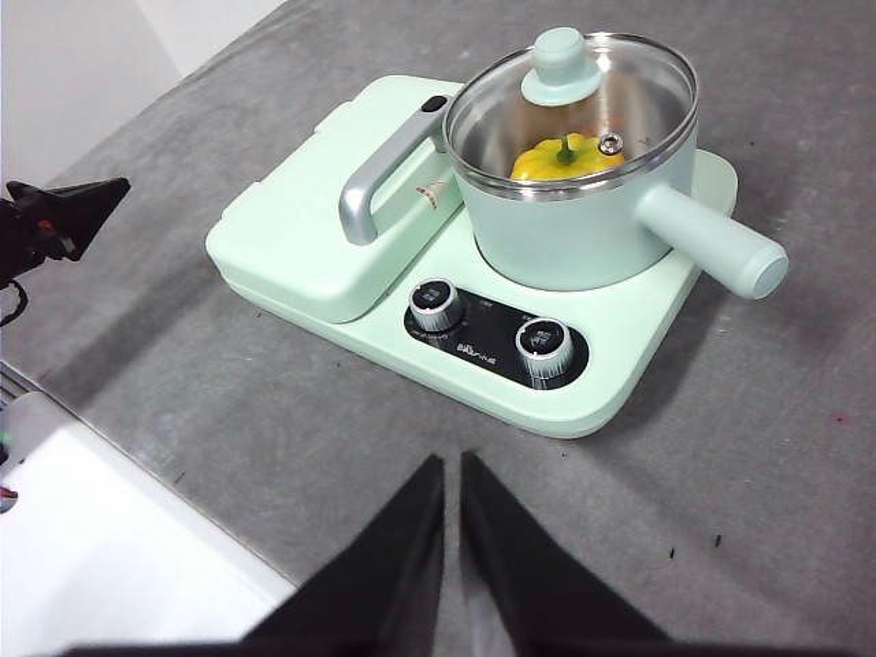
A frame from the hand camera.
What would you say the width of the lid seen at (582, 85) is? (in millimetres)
97 millimetres

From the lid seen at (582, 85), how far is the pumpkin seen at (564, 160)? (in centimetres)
5.0 centimetres

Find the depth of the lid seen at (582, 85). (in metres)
0.361 metres

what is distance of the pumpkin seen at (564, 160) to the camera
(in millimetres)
398 millimetres

